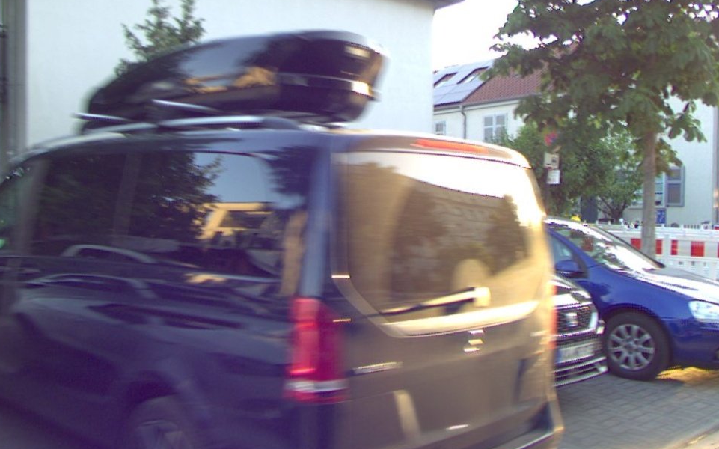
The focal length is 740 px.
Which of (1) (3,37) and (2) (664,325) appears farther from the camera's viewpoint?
(1) (3,37)

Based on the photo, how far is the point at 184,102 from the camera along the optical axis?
378 cm

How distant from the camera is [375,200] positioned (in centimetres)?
285

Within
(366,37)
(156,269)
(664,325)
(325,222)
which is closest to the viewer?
(325,222)

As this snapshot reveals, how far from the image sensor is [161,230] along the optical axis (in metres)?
3.34

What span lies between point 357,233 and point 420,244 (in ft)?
1.24

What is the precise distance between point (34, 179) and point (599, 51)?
831 centimetres

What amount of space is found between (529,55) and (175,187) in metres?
8.01

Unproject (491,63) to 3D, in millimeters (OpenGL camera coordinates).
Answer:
(1800, 2139, -10447)

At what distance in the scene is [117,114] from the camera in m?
4.45

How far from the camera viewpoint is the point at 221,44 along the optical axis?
3.88 m

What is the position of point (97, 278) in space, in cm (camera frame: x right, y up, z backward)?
(-133, -27, -366)

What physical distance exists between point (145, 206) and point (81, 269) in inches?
22.4

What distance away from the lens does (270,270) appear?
2836 mm

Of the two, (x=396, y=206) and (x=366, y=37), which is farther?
(x=366, y=37)

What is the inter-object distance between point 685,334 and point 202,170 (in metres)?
5.31

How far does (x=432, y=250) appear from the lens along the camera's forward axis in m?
3.05

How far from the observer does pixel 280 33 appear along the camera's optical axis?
360 cm

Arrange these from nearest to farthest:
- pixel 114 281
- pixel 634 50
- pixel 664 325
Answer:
pixel 114 281 → pixel 664 325 → pixel 634 50

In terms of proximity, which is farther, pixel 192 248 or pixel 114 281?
pixel 114 281

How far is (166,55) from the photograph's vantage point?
13.9ft

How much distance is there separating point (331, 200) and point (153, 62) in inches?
81.5

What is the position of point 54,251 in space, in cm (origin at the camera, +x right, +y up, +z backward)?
(-171, -14, -401)
